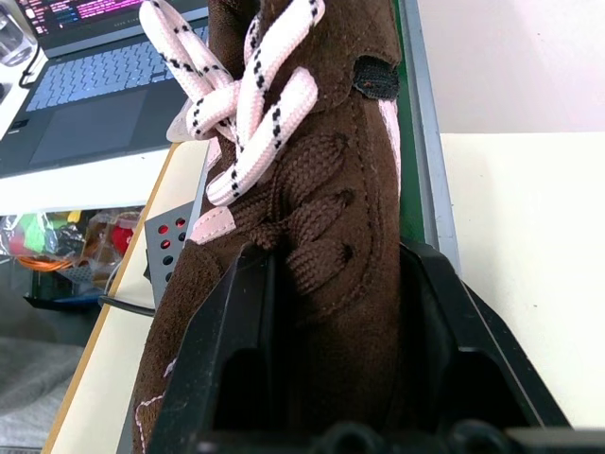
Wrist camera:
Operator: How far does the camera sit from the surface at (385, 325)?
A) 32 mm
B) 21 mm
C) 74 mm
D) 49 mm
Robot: C
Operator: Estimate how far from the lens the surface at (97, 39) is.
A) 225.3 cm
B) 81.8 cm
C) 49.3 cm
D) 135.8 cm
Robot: C
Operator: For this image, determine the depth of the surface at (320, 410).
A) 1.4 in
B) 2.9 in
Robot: B
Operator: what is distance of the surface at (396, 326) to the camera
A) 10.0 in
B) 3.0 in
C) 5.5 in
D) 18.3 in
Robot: B
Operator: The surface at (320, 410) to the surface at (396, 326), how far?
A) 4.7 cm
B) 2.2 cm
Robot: B
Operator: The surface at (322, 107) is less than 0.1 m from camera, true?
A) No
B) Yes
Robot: B
